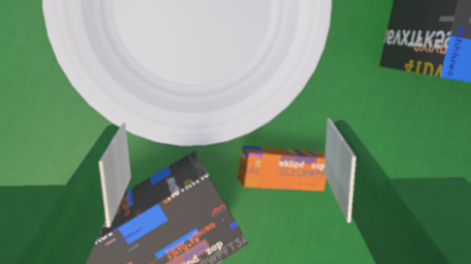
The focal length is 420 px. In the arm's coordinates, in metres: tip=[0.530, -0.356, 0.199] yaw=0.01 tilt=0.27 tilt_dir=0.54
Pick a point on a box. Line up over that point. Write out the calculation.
Box: at (167, 227)
Going straight down, the gripper lands at: (160, 69)
Gap right in the picture ≈ -0.004 m
Gap up in the picture ≈ -0.114 m
Picture right, in the arm's axes = (cos(yaw), sin(yaw)) = (cos(0.01), sin(0.01)) = (1.000, 0.010)
Picture up, in the arm's axes = (-sin(yaw), cos(yaw)) = (-0.010, 1.000)
Move = gap right · picture right + gap up · picture up = -0.004 · (1.000, 0.010) + (-0.114) · (-0.010, 1.000) = (-0.003, -0.114) m
Goal = tip + move = (0.530, -0.356) + (-0.003, -0.114) = (0.527, -0.470) m
Distance to move = √((-0.003)² + (-0.114)²) = 0.114 m
Already lined up (within 0.02 m)? 0.114 ≥ 0.02, so no
